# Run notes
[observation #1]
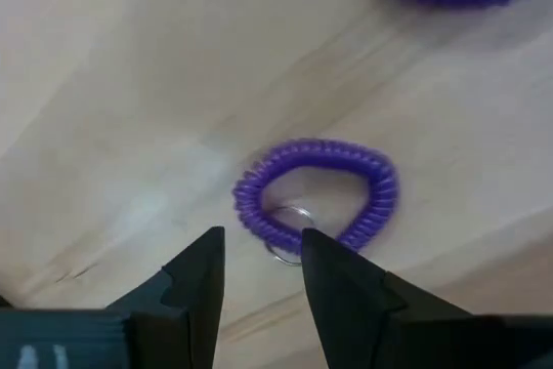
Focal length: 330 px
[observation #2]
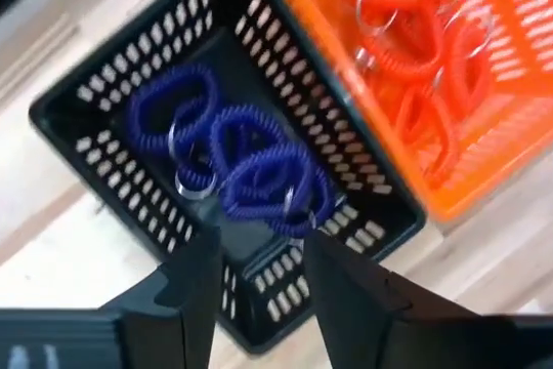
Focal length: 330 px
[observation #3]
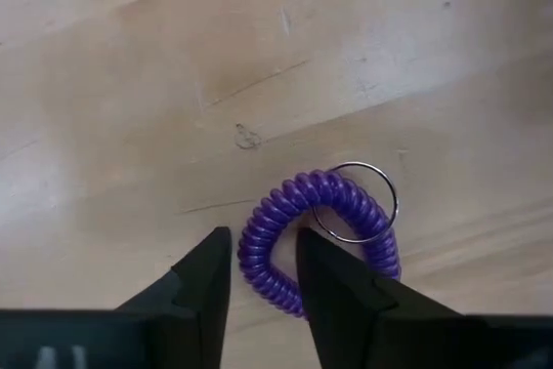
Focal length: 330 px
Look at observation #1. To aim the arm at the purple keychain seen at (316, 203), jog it 2 centimetres to the right and 1 centimetre up.
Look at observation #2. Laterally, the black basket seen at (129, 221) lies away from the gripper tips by 6 centimetres to the left.
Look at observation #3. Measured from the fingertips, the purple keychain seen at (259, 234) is 2 centimetres away.
